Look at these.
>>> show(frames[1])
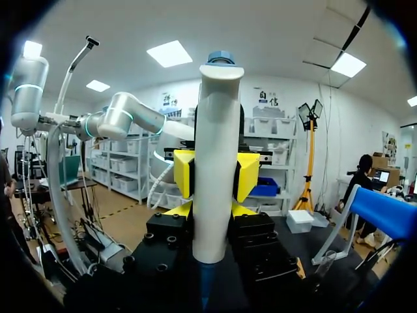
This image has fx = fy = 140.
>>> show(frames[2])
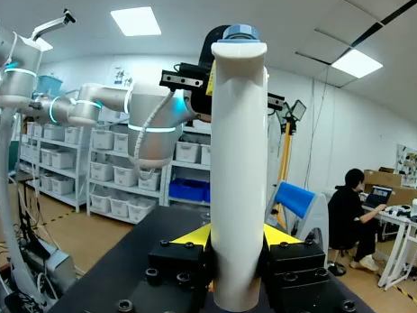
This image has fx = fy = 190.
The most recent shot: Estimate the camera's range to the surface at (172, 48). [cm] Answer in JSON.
{"answer_cm": 260}
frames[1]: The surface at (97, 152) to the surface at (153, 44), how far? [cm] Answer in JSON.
{"answer_cm": 338}
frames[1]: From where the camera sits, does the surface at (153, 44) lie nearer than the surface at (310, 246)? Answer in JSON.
{"answer": false}
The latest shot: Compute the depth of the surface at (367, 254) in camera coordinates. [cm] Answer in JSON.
{"answer_cm": 128}
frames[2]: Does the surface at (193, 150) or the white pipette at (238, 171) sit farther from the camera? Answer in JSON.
{"answer": "surface at (193, 150)"}
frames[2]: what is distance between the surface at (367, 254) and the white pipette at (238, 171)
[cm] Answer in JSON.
{"answer_cm": 226}
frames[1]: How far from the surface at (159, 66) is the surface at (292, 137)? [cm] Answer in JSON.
{"answer_cm": 261}
